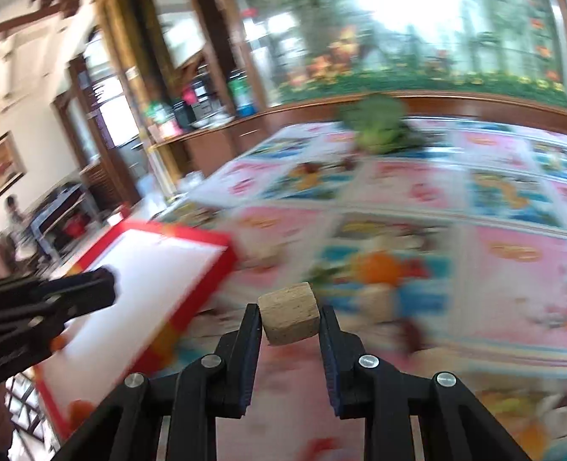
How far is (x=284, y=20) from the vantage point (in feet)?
3.555

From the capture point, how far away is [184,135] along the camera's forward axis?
5.281ft

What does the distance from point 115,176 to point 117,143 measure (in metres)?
0.498

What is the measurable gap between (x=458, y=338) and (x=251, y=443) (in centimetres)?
15.1

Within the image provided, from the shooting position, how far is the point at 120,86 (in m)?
1.774

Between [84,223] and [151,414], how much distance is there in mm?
4467

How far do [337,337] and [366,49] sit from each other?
137.0 centimetres

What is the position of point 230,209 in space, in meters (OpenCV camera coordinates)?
(-0.080, -0.032, 0.388)

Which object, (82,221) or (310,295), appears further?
(82,221)

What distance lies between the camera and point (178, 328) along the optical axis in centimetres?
19.7

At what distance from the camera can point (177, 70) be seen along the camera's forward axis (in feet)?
6.081

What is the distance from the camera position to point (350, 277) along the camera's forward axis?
21.4 cm

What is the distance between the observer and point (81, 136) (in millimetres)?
3245

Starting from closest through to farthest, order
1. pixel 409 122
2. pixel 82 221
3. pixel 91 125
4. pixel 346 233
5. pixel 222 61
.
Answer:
1. pixel 346 233
2. pixel 409 122
3. pixel 222 61
4. pixel 91 125
5. pixel 82 221

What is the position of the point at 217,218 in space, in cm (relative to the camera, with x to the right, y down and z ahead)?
(-9.6, -1.8, 37.7)

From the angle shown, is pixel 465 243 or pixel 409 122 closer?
pixel 465 243

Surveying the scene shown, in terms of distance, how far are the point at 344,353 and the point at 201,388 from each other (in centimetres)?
4.9

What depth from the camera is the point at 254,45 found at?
124.9 centimetres

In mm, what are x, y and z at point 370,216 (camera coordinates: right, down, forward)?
(95, -16, 273)

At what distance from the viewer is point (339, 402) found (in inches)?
2.46

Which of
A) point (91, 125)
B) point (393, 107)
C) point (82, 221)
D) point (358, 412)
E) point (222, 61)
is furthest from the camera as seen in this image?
point (82, 221)

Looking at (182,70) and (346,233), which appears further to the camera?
(182,70)

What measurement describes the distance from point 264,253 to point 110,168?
12.386 feet
